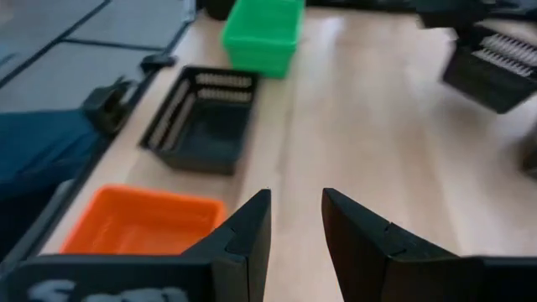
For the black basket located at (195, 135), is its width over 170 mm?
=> No.
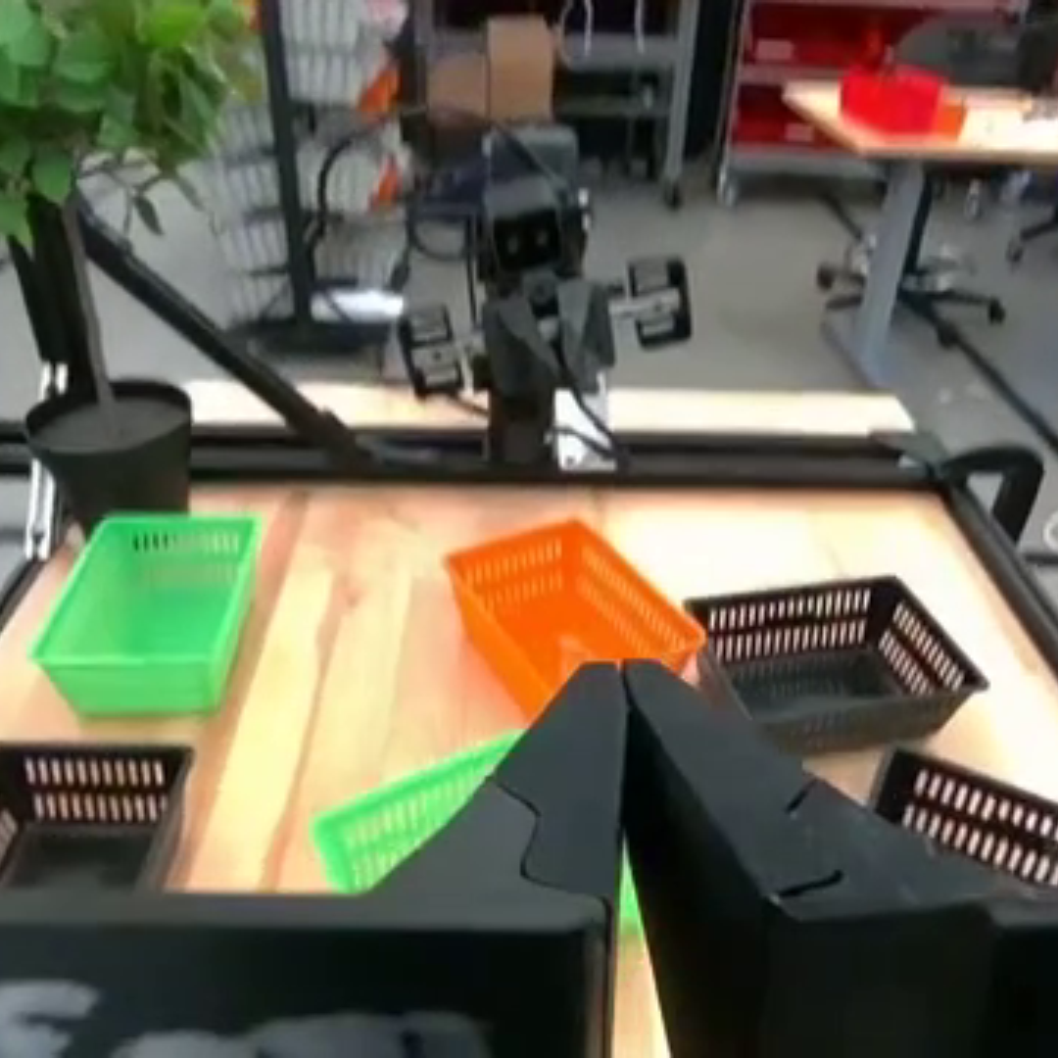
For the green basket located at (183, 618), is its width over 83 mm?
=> Yes.
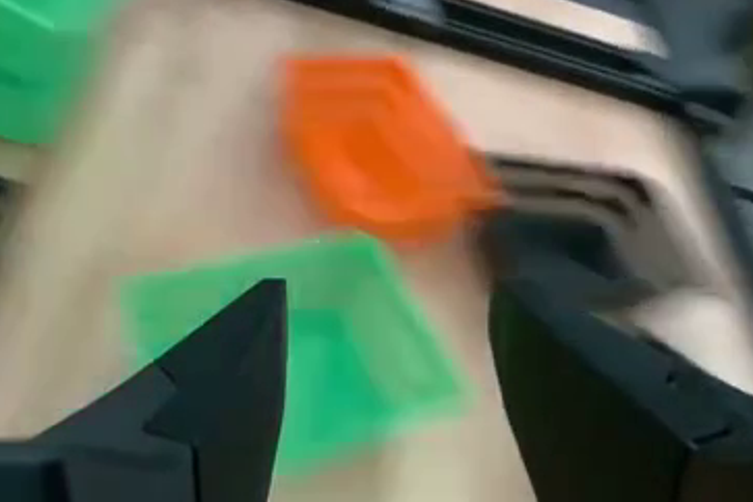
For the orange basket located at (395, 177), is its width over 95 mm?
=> Yes.
